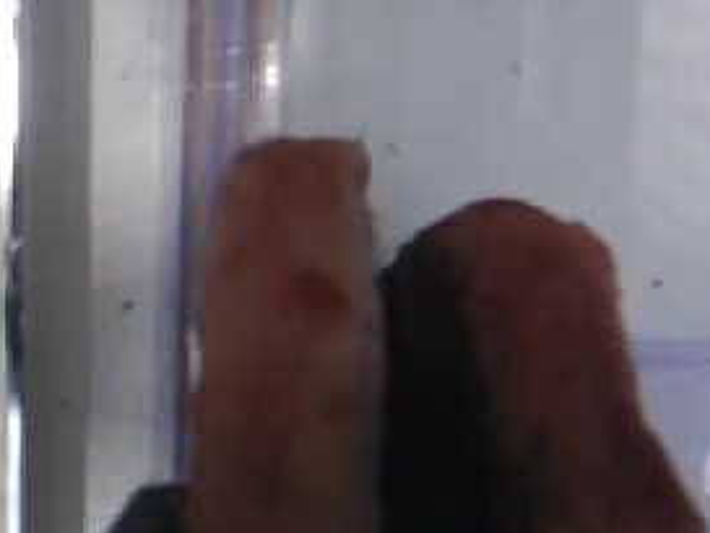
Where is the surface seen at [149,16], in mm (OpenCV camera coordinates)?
(-27, -33, 169)

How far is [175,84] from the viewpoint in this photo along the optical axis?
0.565 ft

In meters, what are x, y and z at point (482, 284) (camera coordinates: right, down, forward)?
(0.012, 0.002, 0.121)

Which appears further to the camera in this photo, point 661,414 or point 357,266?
point 661,414

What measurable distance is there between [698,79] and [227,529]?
11.6 cm

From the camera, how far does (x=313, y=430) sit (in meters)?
0.098

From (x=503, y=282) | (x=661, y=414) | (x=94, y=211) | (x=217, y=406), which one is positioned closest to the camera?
(x=217, y=406)

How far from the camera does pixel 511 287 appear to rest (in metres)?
0.119

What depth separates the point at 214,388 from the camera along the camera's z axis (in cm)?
10.1

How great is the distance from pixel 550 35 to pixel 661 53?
17mm

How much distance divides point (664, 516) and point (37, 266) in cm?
10.1

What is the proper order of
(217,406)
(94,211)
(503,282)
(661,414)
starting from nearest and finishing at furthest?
1. (217,406)
2. (503,282)
3. (94,211)
4. (661,414)

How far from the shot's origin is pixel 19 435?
0.587ft

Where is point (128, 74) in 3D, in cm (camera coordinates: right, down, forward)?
(-3.1, -2.6, 17.1)

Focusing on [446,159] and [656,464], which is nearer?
[656,464]

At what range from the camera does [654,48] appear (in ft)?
0.600

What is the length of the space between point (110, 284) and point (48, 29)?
0.117ft

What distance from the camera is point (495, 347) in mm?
115

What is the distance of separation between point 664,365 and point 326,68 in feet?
0.226

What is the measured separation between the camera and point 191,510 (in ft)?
0.330

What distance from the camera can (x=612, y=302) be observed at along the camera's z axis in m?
0.120

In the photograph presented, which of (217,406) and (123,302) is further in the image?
(123,302)

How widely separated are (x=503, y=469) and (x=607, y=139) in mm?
89
